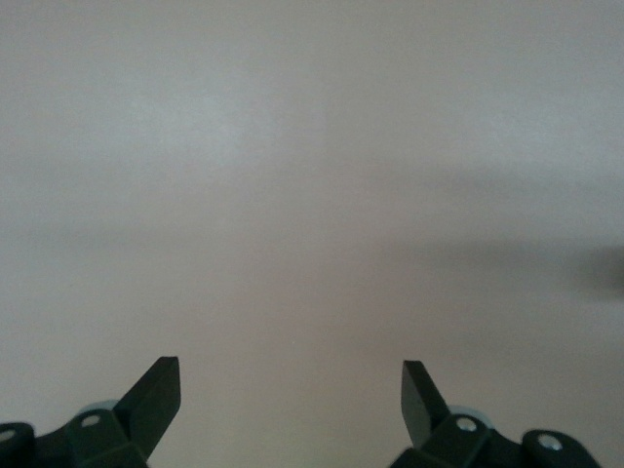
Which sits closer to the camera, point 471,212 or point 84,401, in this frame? point 471,212
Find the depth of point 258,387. 60 cm
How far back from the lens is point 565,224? 52 cm
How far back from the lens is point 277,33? 48 cm
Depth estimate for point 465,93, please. 49 cm
